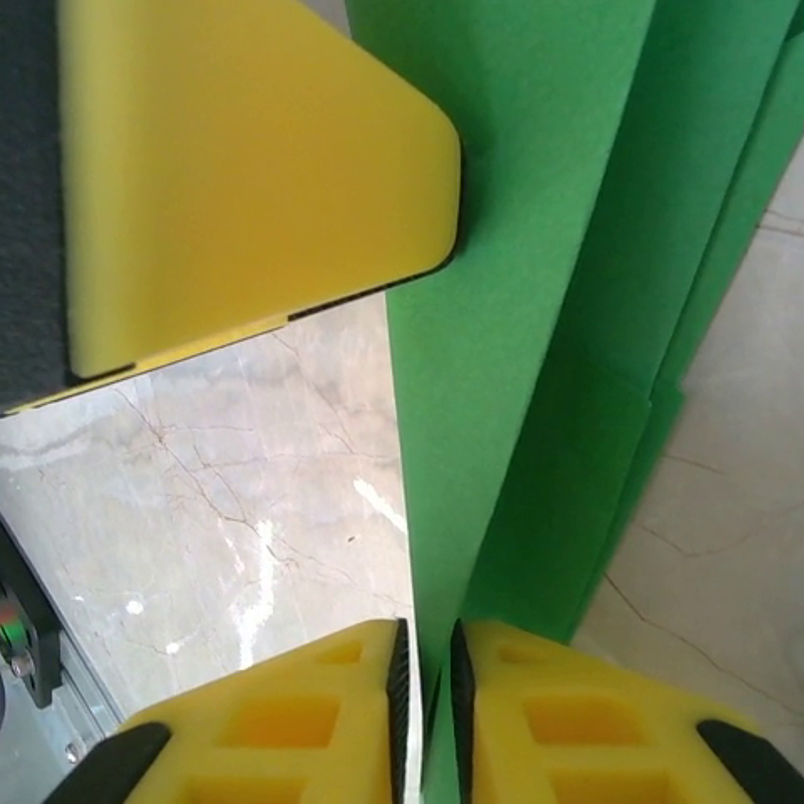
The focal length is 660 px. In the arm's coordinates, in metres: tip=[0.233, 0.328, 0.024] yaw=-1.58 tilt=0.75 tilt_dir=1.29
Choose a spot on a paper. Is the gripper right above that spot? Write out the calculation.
Paper: pixel (560, 252)
Going straight down, the gripper lands at: (429, 652)
Offset right in the image ~ 0.016 m
Offset up in the image ~ 0.055 m
Image right, in the arm's axes = (cos(yaw), sin(yaw)) = (cos(-1.58), sin(-1.58)) = (-0.009, -1.000)
Image up, in the arm's axes = (-sin(yaw), cos(yaw)) = (1.000, -0.009)
Move = offset right * image right + offset up * image up = 0.016 * (-0.009, -1.000) + 0.055 * (1.000, -0.009) = (0.055, -0.016) m
Goal = tip + move = (0.233, 0.328) + (0.055, -0.016) = (0.288, 0.312) m
Distance to move = sqrt(0.055**2 + (-0.016)**2) = 0.057 m
Lined up (within 0.02 m)? 0.057 >= 0.02, so no
